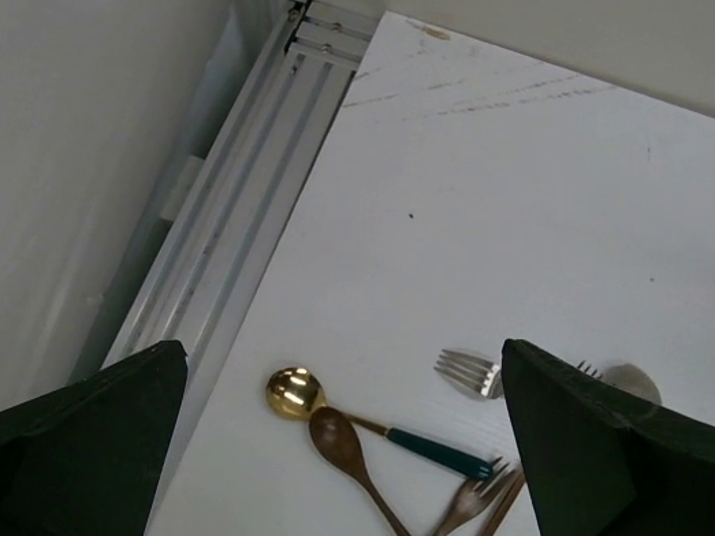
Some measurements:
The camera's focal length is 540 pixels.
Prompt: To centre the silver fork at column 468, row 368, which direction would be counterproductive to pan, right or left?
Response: Left.

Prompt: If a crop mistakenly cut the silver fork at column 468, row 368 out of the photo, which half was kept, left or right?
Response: Left.

